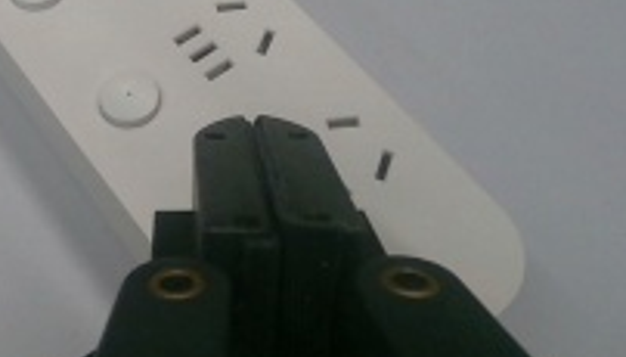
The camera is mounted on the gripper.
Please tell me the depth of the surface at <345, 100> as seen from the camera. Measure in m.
0.162 meters
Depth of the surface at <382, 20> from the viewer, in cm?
21.4 centimeters
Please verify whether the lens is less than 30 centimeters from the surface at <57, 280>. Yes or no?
yes
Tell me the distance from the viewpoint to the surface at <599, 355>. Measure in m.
0.185 meters
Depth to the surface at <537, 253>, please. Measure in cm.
19.3 centimeters
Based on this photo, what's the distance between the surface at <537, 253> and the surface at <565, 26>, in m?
0.077 meters
